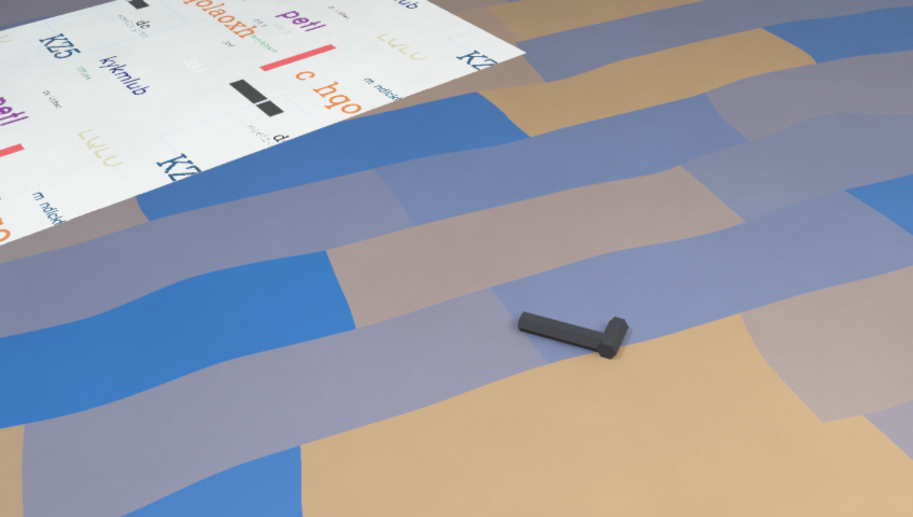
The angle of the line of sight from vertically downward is 52°.
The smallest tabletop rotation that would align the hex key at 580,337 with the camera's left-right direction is 24°.
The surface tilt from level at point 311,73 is 0°.
